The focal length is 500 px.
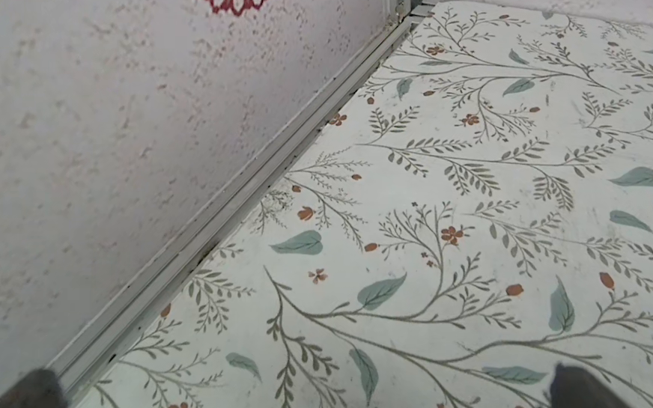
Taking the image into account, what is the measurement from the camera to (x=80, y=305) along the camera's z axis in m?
0.36

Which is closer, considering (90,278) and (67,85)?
(67,85)

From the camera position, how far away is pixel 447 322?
0.29 meters

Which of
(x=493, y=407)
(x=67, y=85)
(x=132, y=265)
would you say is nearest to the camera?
(x=493, y=407)

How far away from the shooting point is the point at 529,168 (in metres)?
0.35

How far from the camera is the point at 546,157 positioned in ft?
1.17

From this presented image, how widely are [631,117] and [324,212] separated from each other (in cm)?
24.0

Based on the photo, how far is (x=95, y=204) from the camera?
34.5 centimetres

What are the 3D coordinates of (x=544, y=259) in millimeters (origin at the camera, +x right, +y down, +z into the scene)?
(126, 28, 304)

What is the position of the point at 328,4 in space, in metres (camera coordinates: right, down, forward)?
(0.000, -0.193, 0.491)

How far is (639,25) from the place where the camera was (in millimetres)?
490

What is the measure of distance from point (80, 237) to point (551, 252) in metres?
0.30

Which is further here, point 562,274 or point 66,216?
point 66,216

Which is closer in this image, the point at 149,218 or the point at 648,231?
the point at 648,231

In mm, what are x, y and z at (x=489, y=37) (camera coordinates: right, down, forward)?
(158, -153, 473)

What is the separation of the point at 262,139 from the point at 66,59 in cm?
20.2

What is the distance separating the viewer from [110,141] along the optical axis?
338 mm

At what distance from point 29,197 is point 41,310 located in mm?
73

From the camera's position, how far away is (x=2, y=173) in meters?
0.29

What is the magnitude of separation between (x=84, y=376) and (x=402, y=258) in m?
0.20

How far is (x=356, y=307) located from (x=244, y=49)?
0.748 feet

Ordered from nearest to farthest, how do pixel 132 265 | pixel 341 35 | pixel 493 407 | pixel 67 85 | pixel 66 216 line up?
pixel 493 407
pixel 67 85
pixel 66 216
pixel 132 265
pixel 341 35

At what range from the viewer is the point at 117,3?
30.5 centimetres
